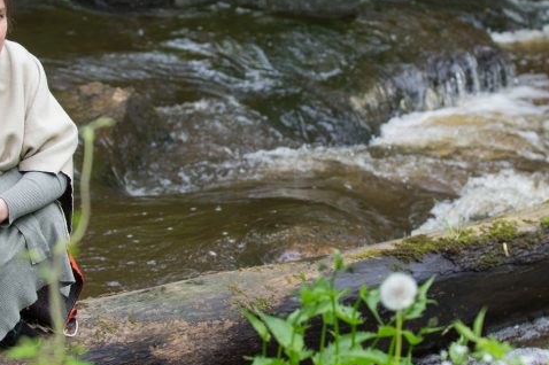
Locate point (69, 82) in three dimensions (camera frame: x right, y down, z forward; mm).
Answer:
(-1533, -754, 7873)

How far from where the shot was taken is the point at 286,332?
244cm

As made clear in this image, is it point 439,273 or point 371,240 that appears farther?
point 371,240

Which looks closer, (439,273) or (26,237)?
(26,237)

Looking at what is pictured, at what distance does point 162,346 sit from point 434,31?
6.19m

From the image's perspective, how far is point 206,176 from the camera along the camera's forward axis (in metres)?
6.93

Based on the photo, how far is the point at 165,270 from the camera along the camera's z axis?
17.7 feet

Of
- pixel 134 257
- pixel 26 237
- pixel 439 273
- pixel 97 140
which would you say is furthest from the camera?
pixel 97 140

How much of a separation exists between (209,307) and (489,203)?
2982 mm

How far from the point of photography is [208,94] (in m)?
8.00

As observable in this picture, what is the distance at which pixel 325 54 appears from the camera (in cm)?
876

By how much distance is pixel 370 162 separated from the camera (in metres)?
7.26

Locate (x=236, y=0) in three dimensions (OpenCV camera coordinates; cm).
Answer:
(-37, -176, 1008)

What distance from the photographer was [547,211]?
194 inches

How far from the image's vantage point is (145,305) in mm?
3907

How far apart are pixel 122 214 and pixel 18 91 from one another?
108 inches

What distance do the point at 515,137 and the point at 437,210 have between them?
1.66m

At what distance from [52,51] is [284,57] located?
190 centimetres

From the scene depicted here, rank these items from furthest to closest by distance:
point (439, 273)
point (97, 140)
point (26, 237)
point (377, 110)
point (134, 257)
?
point (377, 110), point (97, 140), point (134, 257), point (439, 273), point (26, 237)

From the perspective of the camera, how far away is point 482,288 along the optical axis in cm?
455

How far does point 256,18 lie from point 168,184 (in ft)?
10.2

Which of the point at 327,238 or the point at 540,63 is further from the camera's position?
the point at 540,63

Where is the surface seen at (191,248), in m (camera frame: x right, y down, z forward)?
(-0.44, 0.35, 5.63)
